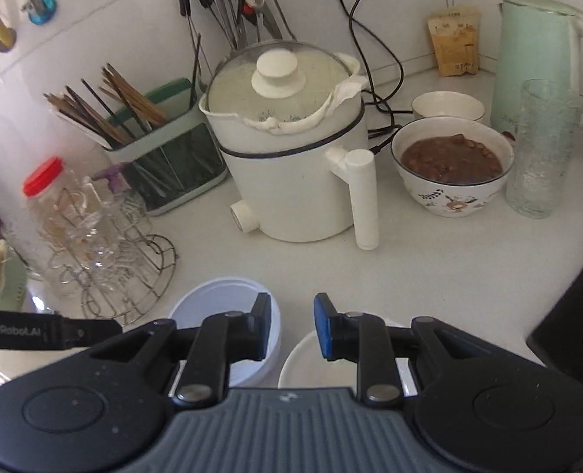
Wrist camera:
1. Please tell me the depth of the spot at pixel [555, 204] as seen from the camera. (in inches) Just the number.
12.0
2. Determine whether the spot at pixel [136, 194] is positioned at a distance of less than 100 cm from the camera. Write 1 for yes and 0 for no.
1
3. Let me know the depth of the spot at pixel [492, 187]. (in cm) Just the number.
28.6
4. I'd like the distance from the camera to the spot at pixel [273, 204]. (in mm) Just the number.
346
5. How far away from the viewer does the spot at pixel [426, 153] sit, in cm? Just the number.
37.2
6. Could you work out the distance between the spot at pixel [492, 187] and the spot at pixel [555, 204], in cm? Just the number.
13.0
